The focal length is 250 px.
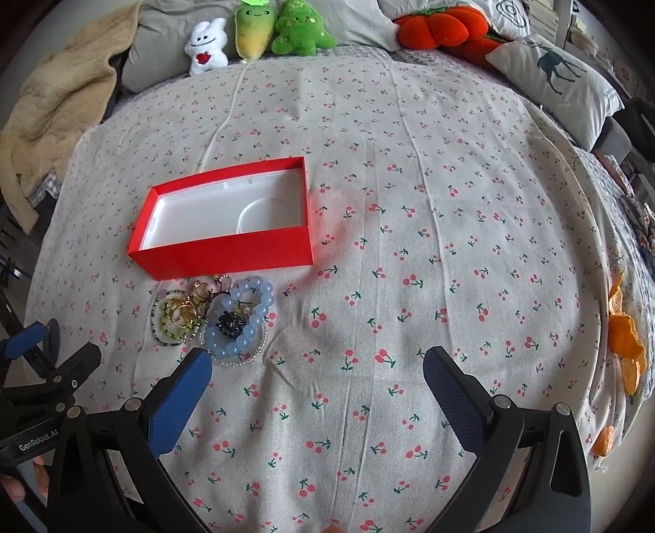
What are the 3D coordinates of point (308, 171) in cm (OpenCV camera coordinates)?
(-1.6, -13.1, 29.2)

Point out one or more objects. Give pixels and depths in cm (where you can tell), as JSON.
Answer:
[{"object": "green bead bracelet", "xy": [165, 323]}, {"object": "open red box", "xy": [229, 254], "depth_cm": 21.2}, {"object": "pale blue bead bracelet", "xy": [262, 293]}, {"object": "black charm", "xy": [231, 322], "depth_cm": 20.9}]

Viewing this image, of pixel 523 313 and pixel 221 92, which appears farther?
pixel 221 92

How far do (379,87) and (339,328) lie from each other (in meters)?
0.414

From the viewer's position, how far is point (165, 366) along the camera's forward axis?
19.6 centimetres

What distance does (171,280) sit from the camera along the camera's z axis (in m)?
0.240

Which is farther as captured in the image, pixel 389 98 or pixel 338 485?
pixel 389 98

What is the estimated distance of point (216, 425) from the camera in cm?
16.6

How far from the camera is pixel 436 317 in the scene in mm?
204

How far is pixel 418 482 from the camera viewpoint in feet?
0.450

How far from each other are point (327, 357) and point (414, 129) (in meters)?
0.347

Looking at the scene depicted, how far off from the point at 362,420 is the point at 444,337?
9.8 cm

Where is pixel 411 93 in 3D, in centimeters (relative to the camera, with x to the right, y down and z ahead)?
(16.3, -33.0, 34.2)

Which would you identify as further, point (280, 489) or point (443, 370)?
point (280, 489)

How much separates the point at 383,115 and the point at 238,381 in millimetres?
416

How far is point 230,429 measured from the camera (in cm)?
16.6

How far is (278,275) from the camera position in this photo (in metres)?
0.237

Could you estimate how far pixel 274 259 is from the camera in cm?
22.5
